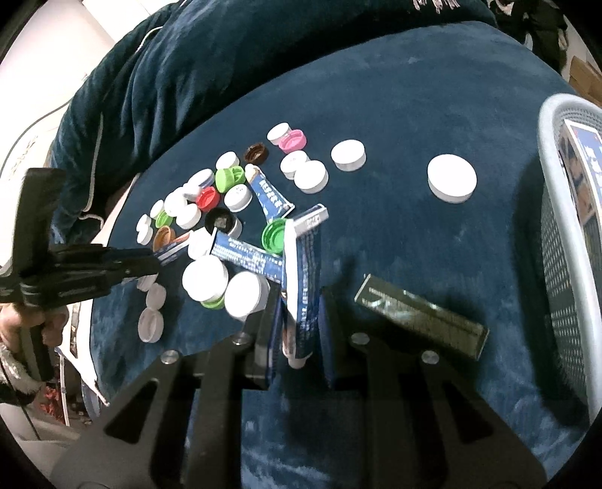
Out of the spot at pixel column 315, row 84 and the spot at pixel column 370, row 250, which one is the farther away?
The spot at pixel column 315, row 84.
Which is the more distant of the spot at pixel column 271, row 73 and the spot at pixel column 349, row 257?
The spot at pixel column 271, row 73.
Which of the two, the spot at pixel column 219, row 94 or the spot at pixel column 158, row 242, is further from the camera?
The spot at pixel column 219, row 94.
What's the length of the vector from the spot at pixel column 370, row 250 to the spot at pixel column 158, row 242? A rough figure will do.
About 25 cm.
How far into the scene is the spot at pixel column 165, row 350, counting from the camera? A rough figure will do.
About 19 cm.
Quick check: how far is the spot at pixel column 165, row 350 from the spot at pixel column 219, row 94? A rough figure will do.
About 46 cm.
